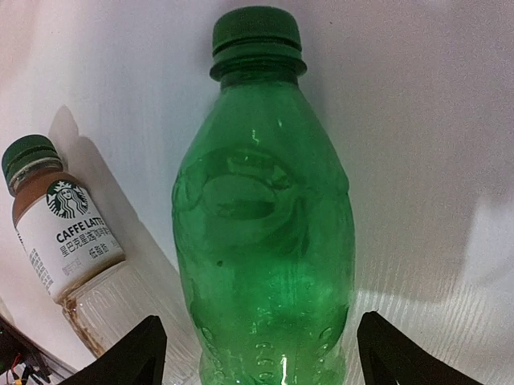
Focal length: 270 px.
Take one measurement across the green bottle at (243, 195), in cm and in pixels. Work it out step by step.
Real size ≈ 5.2 cm
Opposite edges: (173, 195), (347, 195)
Size in the image = 347 − 173 = 174 px
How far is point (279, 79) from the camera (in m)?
0.079
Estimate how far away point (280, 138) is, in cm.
7.4
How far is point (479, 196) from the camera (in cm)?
9.6
